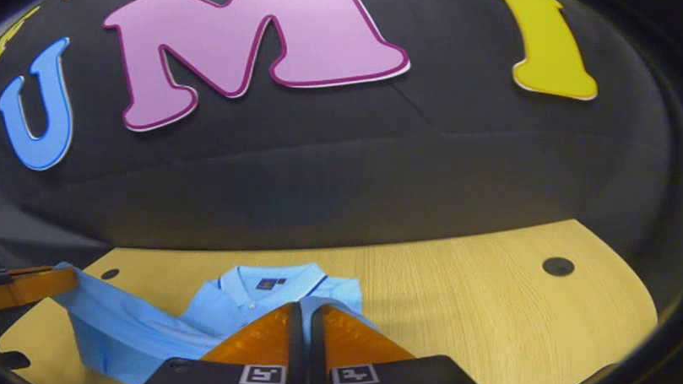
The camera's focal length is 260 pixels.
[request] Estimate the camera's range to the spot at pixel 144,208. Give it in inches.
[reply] Measured from the camera, the spot at pixel 144,208 is 15.4 in away.
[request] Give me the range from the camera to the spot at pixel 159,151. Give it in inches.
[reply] From the lens, the spot at pixel 159,151 is about 12.3 in away.
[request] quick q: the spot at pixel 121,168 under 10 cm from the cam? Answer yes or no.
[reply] No
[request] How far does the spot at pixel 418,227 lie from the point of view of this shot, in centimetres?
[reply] Relative to the camera, the spot at pixel 418,227 sits at a depth of 42.7 cm.
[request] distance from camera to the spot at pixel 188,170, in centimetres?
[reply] The spot at pixel 188,170 lies at roughly 33.9 cm from the camera.
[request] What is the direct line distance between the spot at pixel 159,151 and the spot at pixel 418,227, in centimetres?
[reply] The spot at pixel 159,151 and the spot at pixel 418,227 are 44.9 cm apart.
